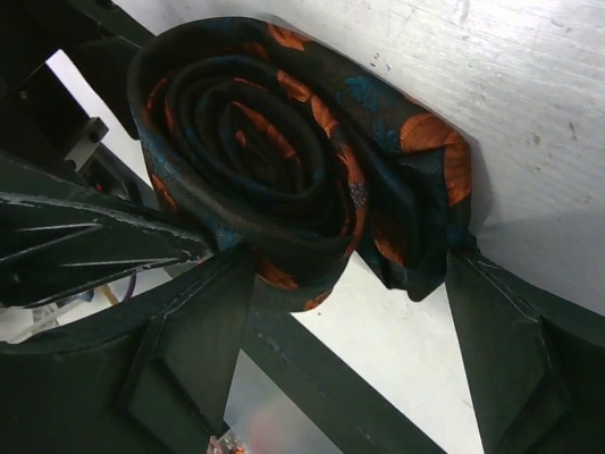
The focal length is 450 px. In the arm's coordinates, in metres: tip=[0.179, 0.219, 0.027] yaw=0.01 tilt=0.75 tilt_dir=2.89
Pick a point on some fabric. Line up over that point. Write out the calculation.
Fabric: pixel (279, 148)
Where the gripper would land: (342, 236)
Gap right in the image ≈ -0.030 m
Gap up in the image ≈ 0.022 m
Image right, in the arm's axes = (cos(yaw), sin(yaw)) = (cos(0.01), sin(0.01)) = (1.000, 0.010)
Image up, in the arm's axes = (-sin(yaw), cos(yaw)) = (-0.010, 1.000)
Move = gap right · image right + gap up · image up = -0.030 · (1.000, 0.010) + 0.022 · (-0.010, 1.000) = (-0.030, 0.022) m
New position = tip + move = (0.179, 0.219) + (-0.030, 0.022) = (0.149, 0.241) m
Distance to move = √((-0.030)² + 0.022²) = 0.037 m
Lined up before the move (within 0.02 m)? 0.037 ≥ 0.02, so no
